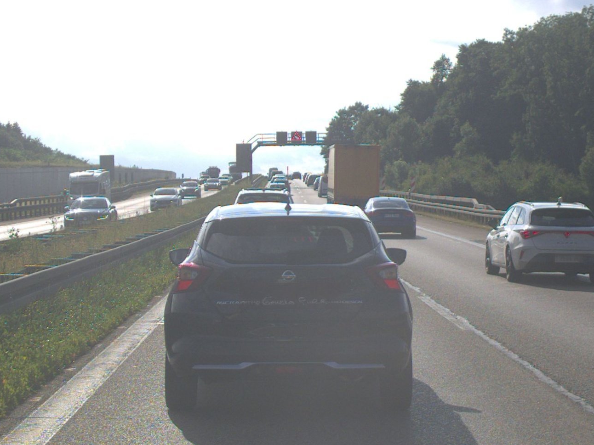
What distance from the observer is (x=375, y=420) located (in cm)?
1073

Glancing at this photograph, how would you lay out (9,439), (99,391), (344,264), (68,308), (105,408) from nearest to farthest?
(9,439) < (344,264) < (105,408) < (99,391) < (68,308)

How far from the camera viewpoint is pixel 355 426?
10.5 meters

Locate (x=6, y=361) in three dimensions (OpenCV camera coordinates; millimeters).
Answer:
(-2156, 1027, 11689)

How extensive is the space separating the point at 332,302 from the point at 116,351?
5.32m

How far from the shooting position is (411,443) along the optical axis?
994 cm

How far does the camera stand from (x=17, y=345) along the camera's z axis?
12718mm

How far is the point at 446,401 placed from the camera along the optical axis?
38.6 ft

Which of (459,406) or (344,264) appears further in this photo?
(459,406)

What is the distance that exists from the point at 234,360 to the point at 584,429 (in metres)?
2.34

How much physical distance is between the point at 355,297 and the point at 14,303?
478cm

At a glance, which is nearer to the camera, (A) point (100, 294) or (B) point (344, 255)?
(B) point (344, 255)

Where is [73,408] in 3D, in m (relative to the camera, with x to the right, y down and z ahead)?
(-1.60, 1.32, 11.25)

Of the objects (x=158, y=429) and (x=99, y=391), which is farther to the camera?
(x=99, y=391)

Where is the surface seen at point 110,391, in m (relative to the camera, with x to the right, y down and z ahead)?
(-1.46, 1.32, 12.33)

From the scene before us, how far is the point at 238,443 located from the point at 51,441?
3.83ft

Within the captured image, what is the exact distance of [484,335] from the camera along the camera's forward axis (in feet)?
56.8

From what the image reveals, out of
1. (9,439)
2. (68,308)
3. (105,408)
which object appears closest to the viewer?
(9,439)

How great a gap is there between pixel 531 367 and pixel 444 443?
478 cm

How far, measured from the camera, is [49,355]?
13.2 meters

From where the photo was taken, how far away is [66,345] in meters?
14.1

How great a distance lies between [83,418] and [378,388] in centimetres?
204

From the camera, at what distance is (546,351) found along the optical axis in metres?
15.5
